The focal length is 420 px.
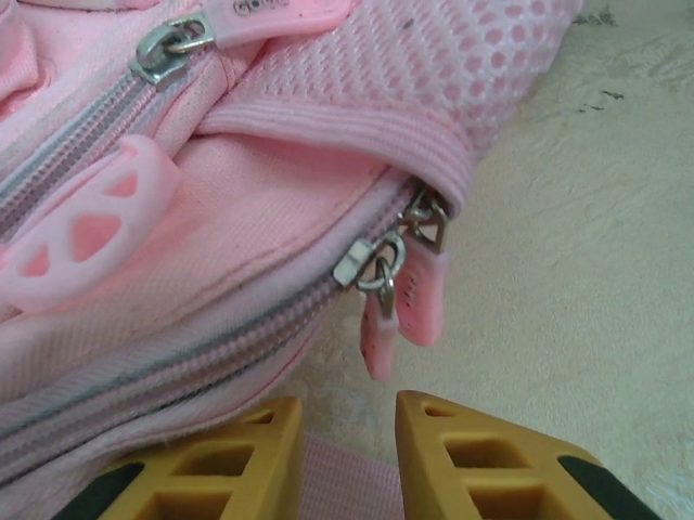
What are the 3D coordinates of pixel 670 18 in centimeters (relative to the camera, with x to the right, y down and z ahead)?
(20.6, -15.0, 26.3)

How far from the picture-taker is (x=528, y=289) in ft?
0.552

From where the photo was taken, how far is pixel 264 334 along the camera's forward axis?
0.212ft

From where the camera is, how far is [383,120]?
0.063m

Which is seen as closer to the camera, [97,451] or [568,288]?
[97,451]

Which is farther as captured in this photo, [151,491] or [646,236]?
[646,236]

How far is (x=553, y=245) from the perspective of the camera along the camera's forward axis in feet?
0.586

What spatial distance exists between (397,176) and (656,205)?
181mm

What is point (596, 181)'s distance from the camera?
0.196m

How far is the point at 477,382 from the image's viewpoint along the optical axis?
15.0 cm

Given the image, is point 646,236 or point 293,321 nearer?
point 293,321

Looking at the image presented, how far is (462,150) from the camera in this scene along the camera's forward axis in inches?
2.52

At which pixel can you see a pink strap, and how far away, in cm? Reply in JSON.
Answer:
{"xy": [342, 477], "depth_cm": 13.2}

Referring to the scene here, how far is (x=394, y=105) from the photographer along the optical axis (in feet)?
0.208

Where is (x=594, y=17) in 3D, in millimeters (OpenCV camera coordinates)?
(161, -152, 266)

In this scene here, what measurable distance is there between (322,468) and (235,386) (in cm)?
8.0

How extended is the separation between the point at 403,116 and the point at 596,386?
0.445 ft

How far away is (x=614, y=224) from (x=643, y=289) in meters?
0.032
